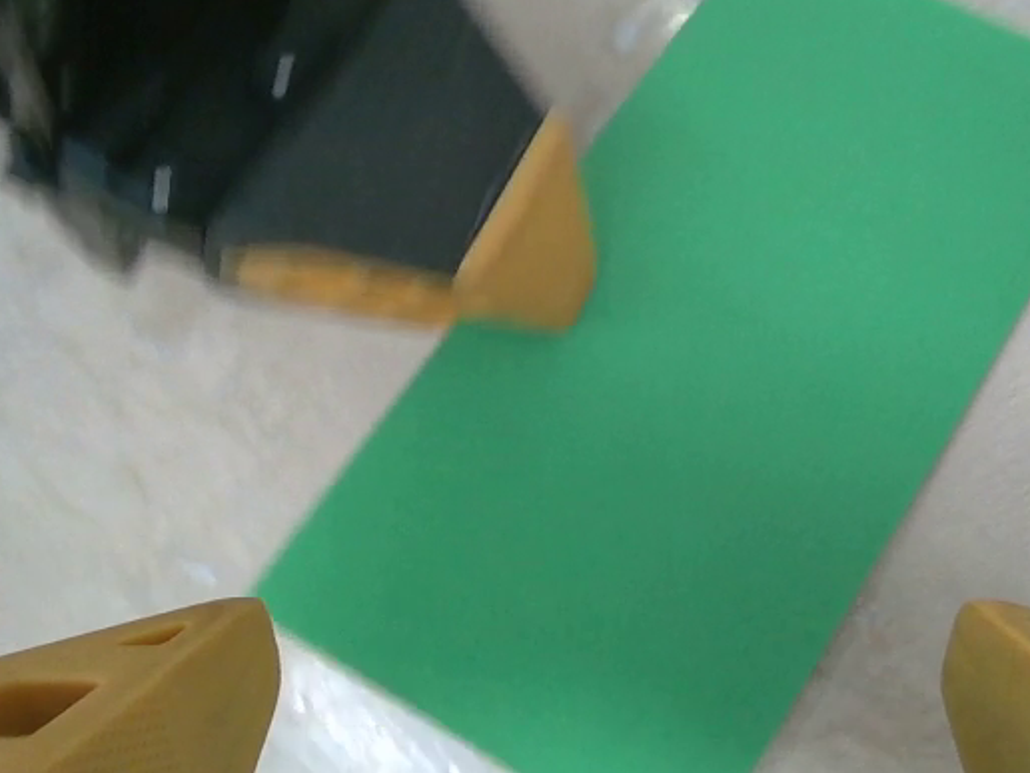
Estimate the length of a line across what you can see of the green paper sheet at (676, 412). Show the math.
Actual size ≈ 20.8 cm
Endpoints: (467, 740), (940, 0)
Apparent size = √((940 - 467)² + (740 - 0)²) = 878 px
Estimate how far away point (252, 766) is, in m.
0.090
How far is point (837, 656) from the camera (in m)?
0.160
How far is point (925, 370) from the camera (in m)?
0.173
